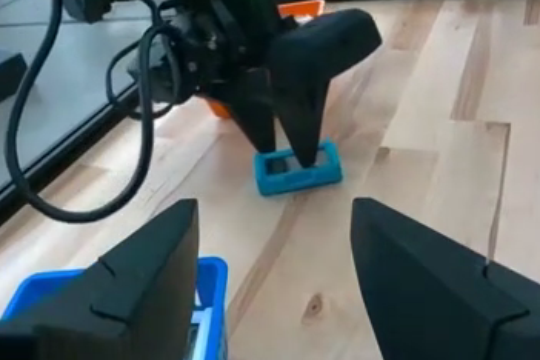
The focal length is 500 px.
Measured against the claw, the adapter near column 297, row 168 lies right.
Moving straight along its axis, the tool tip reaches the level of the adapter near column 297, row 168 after 24.0 cm.
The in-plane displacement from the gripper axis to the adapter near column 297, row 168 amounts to 3.7 cm to the right and 9.8 cm down.
